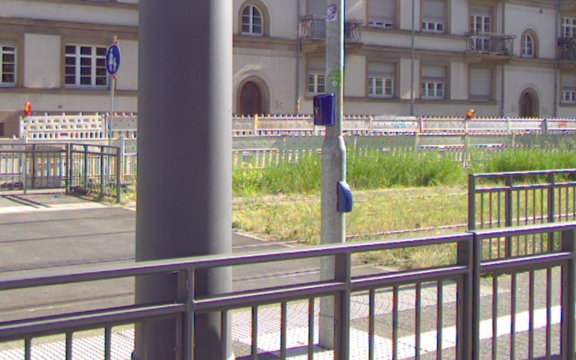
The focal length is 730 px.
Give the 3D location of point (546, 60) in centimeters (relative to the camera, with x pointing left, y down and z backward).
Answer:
(-1414, -653, -4398)

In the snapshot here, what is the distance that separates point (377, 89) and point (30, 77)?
17467 mm

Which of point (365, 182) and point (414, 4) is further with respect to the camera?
point (414, 4)

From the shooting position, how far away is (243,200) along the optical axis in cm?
1228

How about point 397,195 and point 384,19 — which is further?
point 384,19

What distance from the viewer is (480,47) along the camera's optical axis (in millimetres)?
38952

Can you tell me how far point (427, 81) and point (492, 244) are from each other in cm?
3111

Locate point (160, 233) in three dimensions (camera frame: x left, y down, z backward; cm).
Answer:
(155, 64, -894)

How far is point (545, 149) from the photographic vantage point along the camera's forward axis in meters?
20.3

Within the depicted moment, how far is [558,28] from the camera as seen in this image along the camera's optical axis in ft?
148

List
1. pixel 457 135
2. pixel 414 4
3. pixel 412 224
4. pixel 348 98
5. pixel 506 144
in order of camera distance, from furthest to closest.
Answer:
pixel 414 4 → pixel 348 98 → pixel 457 135 → pixel 506 144 → pixel 412 224

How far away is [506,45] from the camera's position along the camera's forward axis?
4163 cm

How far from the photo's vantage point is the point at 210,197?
12.8 m

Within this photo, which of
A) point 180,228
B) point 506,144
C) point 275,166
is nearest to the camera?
point 180,228

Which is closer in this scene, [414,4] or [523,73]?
[414,4]

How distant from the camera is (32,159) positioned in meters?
13.6

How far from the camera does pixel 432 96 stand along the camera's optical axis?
38.1 meters

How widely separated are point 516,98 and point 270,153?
2848 centimetres

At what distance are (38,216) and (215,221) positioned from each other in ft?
8.33

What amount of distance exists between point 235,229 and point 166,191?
3.19 m

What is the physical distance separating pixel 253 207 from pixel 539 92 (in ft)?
117

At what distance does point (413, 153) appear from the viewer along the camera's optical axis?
61.6 feet

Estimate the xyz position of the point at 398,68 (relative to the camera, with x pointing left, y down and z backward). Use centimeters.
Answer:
(-514, -518, -3645)
